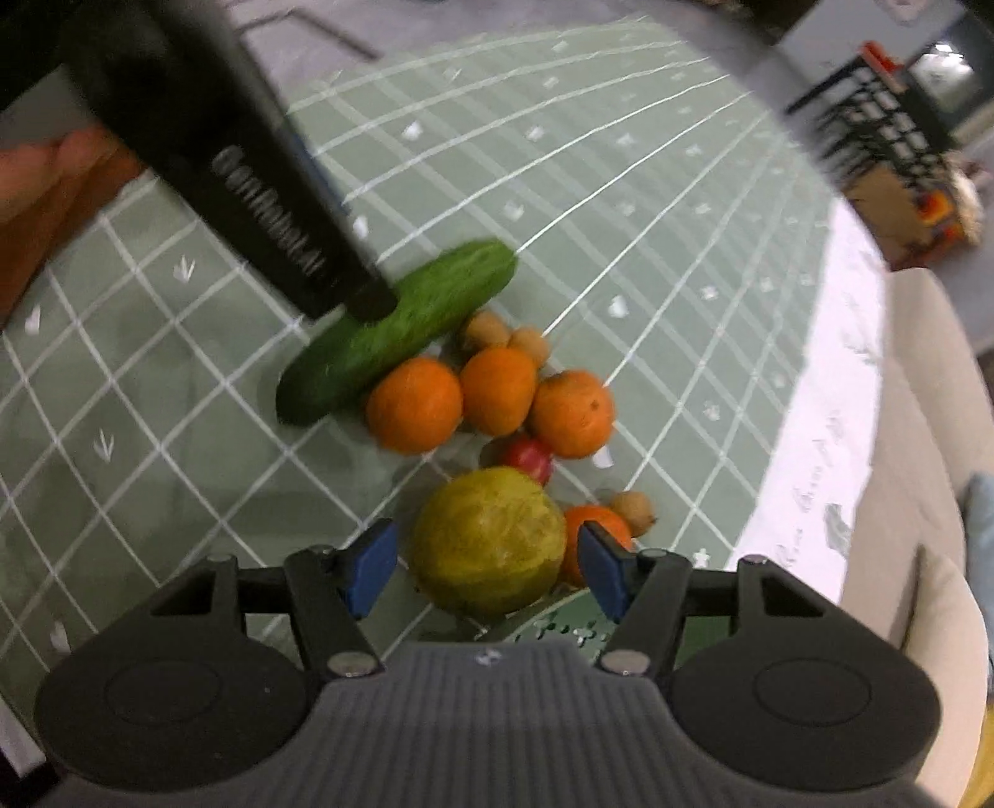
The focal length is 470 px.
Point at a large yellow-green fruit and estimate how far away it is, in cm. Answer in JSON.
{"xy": [488, 542], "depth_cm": 17.5}
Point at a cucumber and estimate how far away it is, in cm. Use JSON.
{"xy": [353, 355], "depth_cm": 20.2}
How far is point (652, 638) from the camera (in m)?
0.063
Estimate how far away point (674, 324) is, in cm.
32.3
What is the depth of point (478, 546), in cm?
17.5
